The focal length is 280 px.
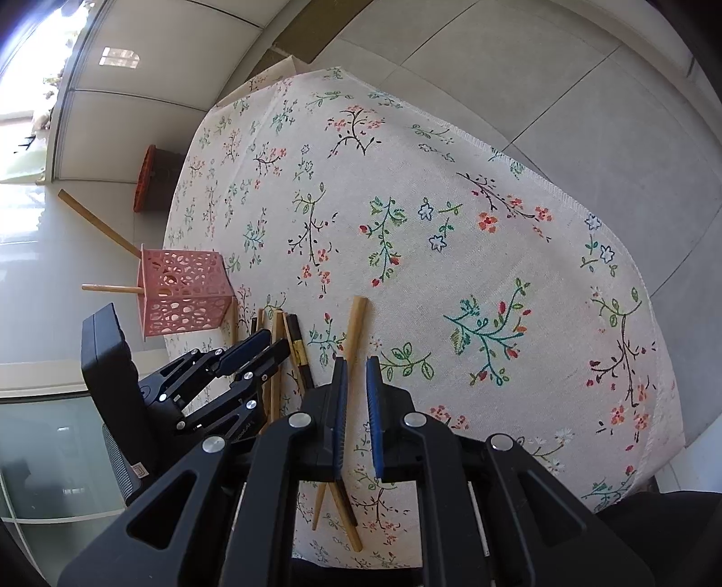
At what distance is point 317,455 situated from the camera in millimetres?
64

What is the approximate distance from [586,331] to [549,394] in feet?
0.115

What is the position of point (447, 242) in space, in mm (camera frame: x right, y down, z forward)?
(47, -29, 137)

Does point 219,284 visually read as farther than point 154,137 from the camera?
No

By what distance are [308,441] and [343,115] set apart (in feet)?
0.681

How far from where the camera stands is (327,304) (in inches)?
7.61

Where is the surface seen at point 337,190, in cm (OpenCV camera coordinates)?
(-1.3, -7.5, 18.3)

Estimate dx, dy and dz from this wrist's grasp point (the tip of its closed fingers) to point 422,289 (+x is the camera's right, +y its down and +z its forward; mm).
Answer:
(35, -41, 19)

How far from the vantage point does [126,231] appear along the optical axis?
2.400 ft

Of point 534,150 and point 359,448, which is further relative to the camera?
point 534,150

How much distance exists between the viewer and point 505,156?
0.469ft

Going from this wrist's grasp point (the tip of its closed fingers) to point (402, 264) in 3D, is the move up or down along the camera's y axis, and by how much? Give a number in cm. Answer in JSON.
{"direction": "up", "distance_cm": 5.5}

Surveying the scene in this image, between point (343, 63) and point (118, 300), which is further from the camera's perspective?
point (118, 300)

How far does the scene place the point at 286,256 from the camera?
0.723 feet

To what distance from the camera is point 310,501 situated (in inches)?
8.90

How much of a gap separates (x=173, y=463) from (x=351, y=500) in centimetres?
14.7

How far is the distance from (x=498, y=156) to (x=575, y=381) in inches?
5.51

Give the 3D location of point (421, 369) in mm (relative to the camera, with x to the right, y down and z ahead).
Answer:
(37, 40, 150)

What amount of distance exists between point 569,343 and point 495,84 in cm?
44.8

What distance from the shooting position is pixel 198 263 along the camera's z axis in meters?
0.274

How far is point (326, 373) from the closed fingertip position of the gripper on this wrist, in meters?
0.077

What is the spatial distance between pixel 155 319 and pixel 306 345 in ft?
0.552

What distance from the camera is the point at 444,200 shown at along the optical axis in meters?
0.135

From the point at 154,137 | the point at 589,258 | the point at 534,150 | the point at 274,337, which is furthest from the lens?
the point at 154,137

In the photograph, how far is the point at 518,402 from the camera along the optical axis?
0.115 metres

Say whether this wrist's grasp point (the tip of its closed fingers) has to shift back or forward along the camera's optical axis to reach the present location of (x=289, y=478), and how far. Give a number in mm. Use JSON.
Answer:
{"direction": "back", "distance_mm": 77}

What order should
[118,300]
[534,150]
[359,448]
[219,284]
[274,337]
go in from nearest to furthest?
[359,448], [274,337], [219,284], [534,150], [118,300]
